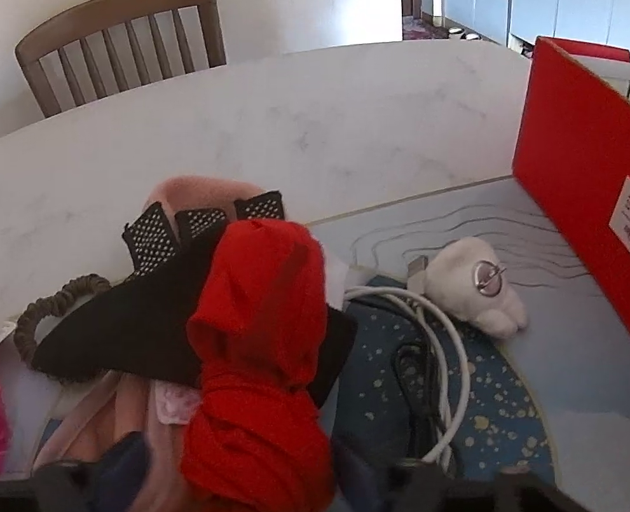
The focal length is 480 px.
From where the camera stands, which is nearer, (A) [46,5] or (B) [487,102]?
(B) [487,102]

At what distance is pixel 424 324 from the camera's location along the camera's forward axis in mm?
217

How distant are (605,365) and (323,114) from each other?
0.890 feet

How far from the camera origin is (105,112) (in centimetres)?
41.1

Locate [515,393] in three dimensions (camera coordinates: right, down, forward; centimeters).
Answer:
(9.2, 5.8, 19.5)

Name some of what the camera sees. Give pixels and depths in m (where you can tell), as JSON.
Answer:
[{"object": "pink garment", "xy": [115, 432]}, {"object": "wooden chair", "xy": [143, 4], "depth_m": 0.824}, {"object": "white plush", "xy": [476, 285], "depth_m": 0.211}, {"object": "red cloth", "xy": [260, 343]}, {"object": "white cable", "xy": [464, 364]}]

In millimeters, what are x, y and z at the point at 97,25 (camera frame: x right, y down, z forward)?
(-411, -485, 808)

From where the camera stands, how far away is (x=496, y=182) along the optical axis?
302 mm

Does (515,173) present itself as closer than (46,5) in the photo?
Yes

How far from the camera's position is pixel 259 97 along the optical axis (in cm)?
39.7

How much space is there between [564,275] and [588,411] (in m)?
0.08

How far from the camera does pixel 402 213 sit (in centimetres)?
28.0

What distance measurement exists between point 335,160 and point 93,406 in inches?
8.64

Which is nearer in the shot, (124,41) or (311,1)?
(124,41)

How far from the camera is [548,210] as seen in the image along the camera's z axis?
264mm

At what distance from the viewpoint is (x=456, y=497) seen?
83 millimetres

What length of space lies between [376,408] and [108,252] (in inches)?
7.21

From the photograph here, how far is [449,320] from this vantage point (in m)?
0.20
